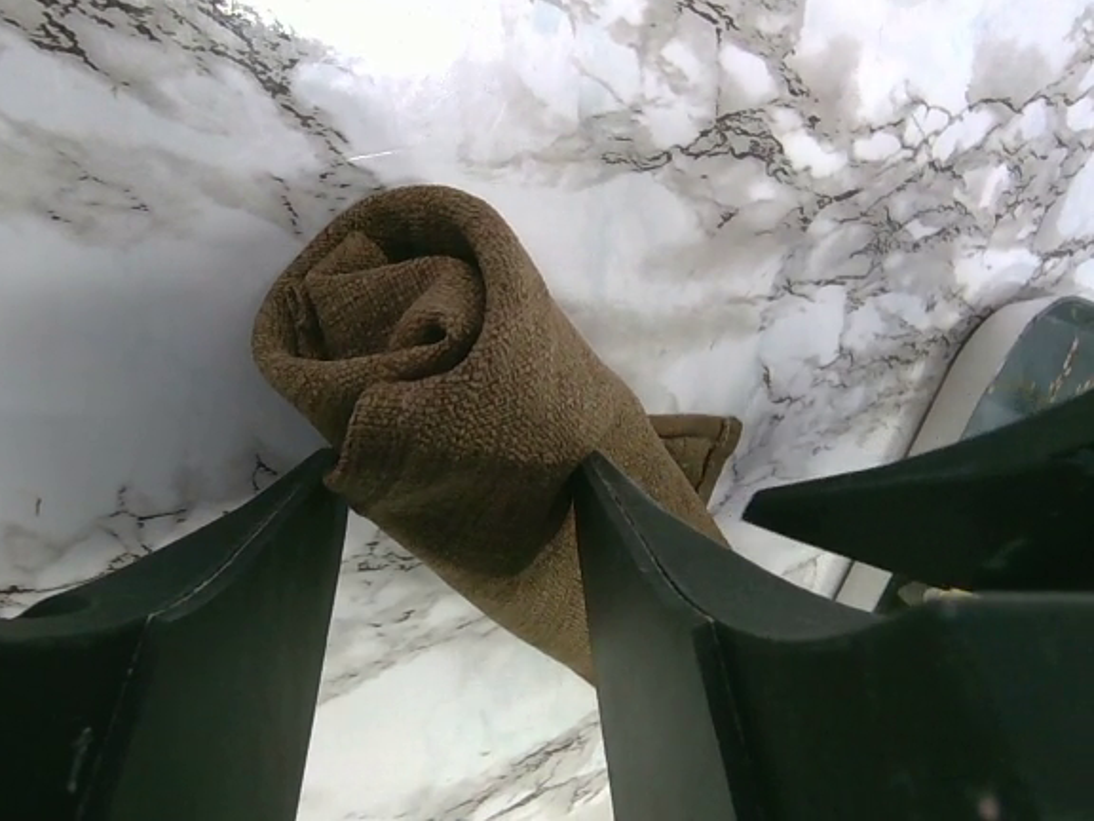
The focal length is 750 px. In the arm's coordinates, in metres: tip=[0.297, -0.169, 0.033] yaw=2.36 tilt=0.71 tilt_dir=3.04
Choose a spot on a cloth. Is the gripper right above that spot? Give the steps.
Cloth: at (413, 331)
Going straight down, the gripper lands at: (459, 467)
Offset right in the picture ≈ -0.012 m
Offset up in the picture ≈ 0.035 m
Picture right, in the arm's axes = (cos(yaw), sin(yaw)) = (cos(2.36), sin(2.36)) = (-0.710, 0.704)
Picture up, in the arm's axes = (-sin(yaw), cos(yaw)) = (-0.704, -0.710)
Move = offset right * picture right + offset up * picture up = -0.012 * (-0.710, 0.704) + 0.035 * (-0.704, -0.710) = (-0.016, -0.033) m
New position = tip + move = (0.297, -0.169) + (-0.016, -0.033) = (0.281, -0.202) m
Distance to move = sqrt((-0.016)^2 + (-0.033)^2) = 0.037 m
Lined up (within 0.02 m)? 0.037 >= 0.02, so no
